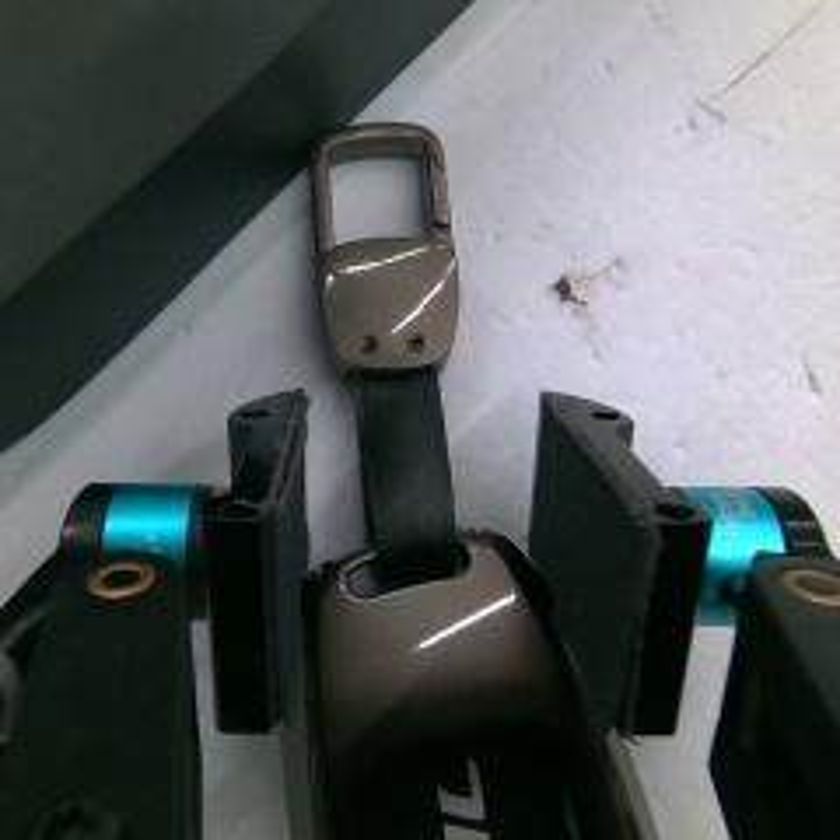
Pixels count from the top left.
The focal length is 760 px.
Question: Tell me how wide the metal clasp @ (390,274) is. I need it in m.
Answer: That'd be about 0.019 meters.

